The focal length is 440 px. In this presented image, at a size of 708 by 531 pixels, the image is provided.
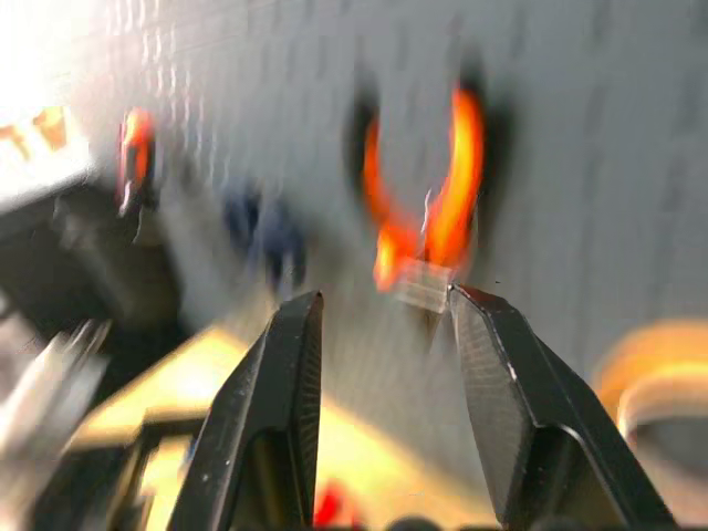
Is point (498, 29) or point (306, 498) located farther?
point (498, 29)

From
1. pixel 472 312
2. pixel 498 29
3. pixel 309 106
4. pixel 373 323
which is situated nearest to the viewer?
pixel 472 312

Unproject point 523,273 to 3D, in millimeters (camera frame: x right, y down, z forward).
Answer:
(87, 4, 216)

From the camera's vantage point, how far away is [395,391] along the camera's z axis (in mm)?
398

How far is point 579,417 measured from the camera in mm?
63

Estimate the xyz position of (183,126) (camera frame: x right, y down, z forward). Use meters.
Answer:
(-0.142, -0.119, 0.370)

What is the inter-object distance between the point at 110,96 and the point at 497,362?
0.486m

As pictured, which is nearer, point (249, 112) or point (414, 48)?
point (414, 48)

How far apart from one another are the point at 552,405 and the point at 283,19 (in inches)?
9.37

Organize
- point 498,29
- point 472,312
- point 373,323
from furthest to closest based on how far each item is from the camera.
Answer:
point 373,323 → point 498,29 → point 472,312

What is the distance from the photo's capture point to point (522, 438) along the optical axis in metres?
0.064

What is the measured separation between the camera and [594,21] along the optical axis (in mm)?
146

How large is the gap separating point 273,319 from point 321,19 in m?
0.189

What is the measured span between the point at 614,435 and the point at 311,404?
0.047 metres

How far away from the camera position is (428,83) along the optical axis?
19.8 cm

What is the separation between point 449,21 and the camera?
0.176 m

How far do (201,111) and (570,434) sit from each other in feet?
1.143

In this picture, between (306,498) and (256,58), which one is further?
(256,58)

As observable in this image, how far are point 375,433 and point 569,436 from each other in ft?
1.314

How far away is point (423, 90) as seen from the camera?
0.202 metres

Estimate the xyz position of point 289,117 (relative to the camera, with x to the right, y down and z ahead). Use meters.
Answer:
(-0.038, -0.095, 0.279)

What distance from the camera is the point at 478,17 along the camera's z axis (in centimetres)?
16.8

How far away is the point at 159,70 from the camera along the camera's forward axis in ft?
1.137
